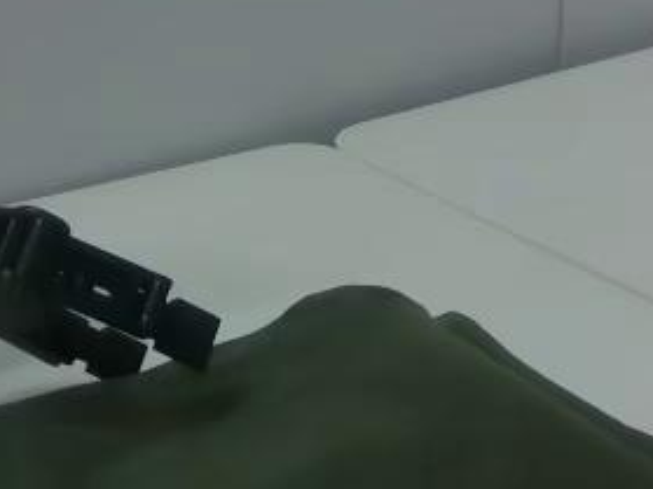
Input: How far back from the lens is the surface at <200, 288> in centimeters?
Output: 63 centimeters
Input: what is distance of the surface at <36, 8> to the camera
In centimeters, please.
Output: 73 centimeters
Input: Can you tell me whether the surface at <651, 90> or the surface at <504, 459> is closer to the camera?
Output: The surface at <504, 459>
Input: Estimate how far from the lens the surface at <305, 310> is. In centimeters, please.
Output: 59 centimeters
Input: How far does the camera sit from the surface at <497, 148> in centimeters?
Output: 78 centimeters
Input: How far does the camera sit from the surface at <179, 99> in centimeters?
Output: 79 centimeters
